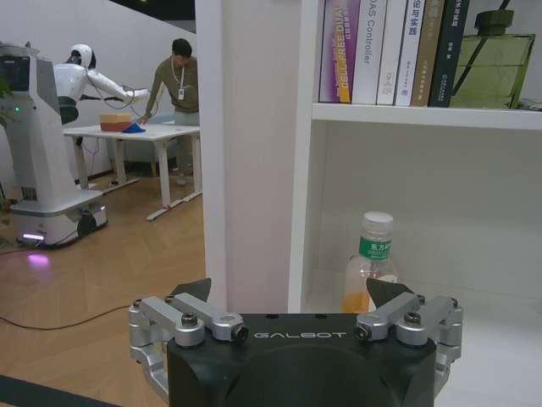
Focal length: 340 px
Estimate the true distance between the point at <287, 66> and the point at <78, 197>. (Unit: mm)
My estimate is 2399 mm.

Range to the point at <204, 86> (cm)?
Somewhere near 64.9 cm.

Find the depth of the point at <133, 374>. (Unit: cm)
Around 135.4 cm.

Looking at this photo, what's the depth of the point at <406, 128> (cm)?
Estimated at 59.1 cm.

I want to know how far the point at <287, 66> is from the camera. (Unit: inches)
It's roughly 24.5 in from the lens.

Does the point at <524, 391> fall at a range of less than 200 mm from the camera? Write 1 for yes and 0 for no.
0

